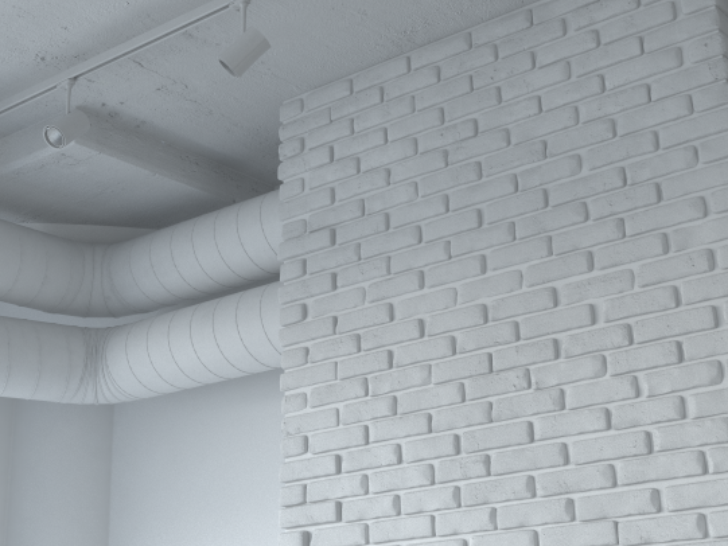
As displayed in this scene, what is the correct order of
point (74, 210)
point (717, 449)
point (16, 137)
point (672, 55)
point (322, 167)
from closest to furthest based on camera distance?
point (717, 449) → point (672, 55) → point (322, 167) → point (16, 137) → point (74, 210)

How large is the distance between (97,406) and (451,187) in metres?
2.35

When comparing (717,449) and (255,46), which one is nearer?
(717,449)

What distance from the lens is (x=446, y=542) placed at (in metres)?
3.45

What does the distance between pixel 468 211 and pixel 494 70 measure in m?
0.46

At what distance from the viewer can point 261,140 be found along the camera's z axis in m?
4.65

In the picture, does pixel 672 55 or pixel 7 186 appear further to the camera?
pixel 7 186

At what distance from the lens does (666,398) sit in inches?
123

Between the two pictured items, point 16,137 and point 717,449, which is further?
point 16,137

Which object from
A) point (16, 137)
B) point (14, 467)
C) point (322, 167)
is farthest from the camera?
point (14, 467)

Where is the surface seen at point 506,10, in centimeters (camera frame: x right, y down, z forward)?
(45, -84, 375)

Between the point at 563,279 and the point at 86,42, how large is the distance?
1724mm

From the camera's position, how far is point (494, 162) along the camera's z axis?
12.0 feet

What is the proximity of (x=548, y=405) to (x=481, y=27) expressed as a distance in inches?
49.5

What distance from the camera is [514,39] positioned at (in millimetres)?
3706

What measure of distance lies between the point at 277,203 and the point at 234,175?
0.61 metres

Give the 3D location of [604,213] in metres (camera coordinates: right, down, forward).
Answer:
(0.68, -0.17, 3.36)

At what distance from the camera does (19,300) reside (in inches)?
188

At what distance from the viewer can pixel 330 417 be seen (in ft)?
12.6

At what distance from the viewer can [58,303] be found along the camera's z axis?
4866 millimetres

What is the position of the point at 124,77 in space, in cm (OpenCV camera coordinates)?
(-82, -67, 412)

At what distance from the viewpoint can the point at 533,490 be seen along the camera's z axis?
332 cm

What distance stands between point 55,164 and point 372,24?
55.1 inches
